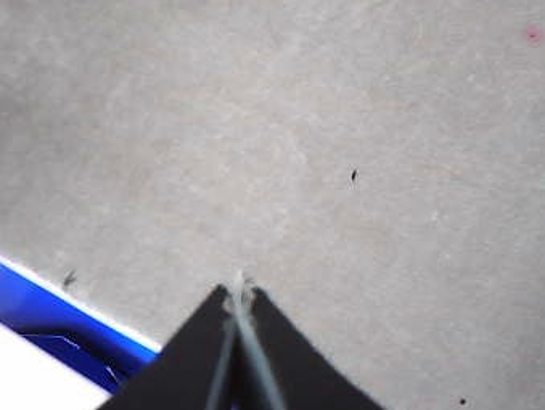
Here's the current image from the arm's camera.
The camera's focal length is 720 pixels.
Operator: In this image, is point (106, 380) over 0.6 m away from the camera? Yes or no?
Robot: No.
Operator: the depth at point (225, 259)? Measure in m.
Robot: 0.379 m.
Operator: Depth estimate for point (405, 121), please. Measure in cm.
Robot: 39.8 cm.
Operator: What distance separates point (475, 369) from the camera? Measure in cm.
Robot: 35.6 cm.
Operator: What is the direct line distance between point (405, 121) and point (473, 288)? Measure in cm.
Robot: 9.6 cm.
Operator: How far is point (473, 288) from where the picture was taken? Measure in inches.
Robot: 14.5 in.
